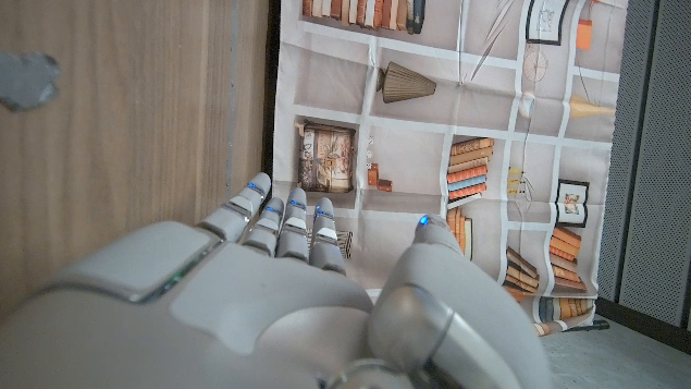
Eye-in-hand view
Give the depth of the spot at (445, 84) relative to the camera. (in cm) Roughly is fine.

Approximately 54cm.

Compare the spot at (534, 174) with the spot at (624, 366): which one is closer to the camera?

The spot at (534, 174).

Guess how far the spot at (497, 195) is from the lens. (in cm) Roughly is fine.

Approximately 58cm.

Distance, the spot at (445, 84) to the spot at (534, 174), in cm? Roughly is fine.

Approximately 31cm.

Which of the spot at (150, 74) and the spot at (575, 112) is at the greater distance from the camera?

The spot at (575, 112).

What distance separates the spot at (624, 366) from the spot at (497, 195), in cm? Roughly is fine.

Approximately 79cm.

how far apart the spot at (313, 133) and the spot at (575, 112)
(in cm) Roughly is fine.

Approximately 64cm.

